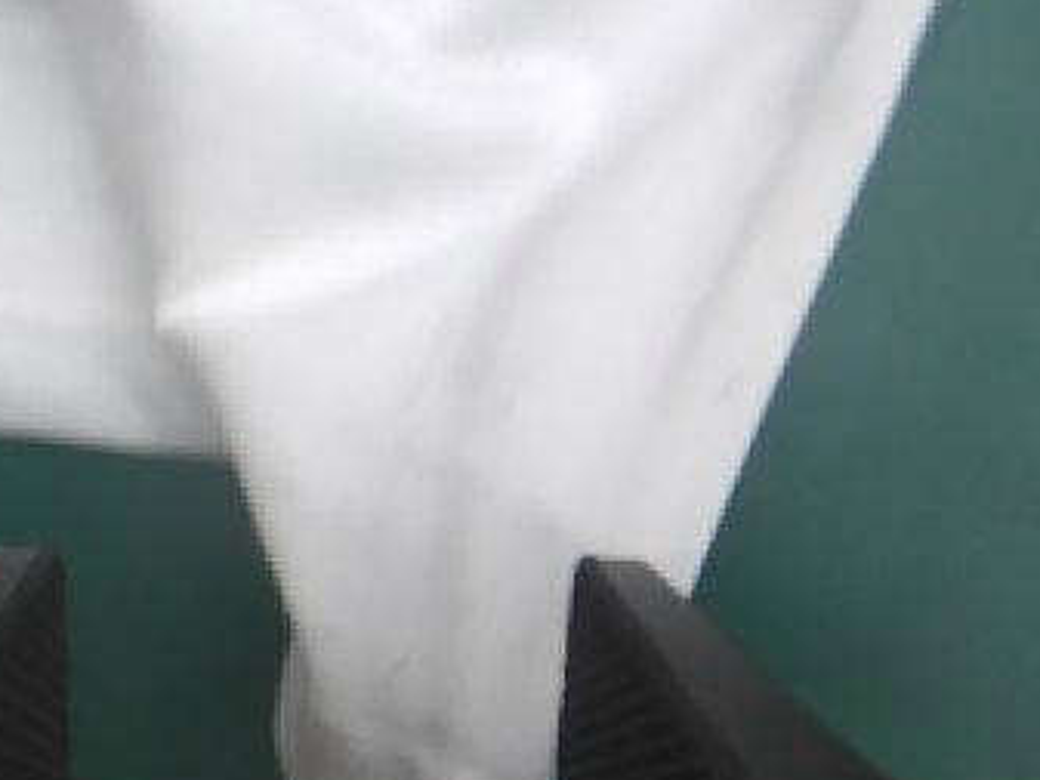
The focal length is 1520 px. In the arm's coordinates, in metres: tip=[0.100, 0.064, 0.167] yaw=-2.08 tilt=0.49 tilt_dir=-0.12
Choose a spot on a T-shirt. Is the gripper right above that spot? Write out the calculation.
T-shirt: pixel (242, 57)
Where the gripper would land: (422, 565)
Error right in the picture ≈ -0.026 m
Error up in the picture ≈ 0.068 m
Picture right, in the arm's axes = (cos(yaw), sin(yaw)) = (cos(-2.08), sin(-2.08)) = (-0.487, -0.873)
Picture up, in the arm's axes = (-sin(yaw), cos(yaw)) = (0.873, -0.487)
Move = error right × picture right + error up × picture up = -0.026 × (-0.487, -0.873) + 0.068 × (0.873, -0.487) = (0.072, -0.010) m
New position = tip + move = (0.100, 0.064) + (0.072, -0.010) = (0.172, 0.054) m
Length of the move = √(0.072² + (-0.010)²) = 0.073 m
Lined up (within 0.02 m)? 0.073 ≥ 0.02, so no
